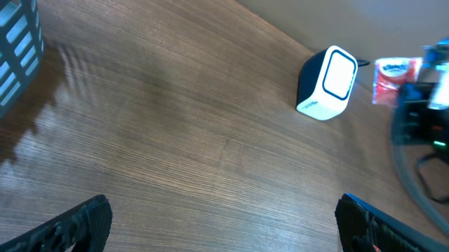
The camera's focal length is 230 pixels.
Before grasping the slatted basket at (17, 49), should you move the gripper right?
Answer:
No
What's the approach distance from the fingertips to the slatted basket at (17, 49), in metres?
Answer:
0.133
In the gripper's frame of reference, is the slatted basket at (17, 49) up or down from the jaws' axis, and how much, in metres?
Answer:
up 0.047
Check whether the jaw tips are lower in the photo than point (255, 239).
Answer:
No
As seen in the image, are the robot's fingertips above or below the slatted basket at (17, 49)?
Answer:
Below
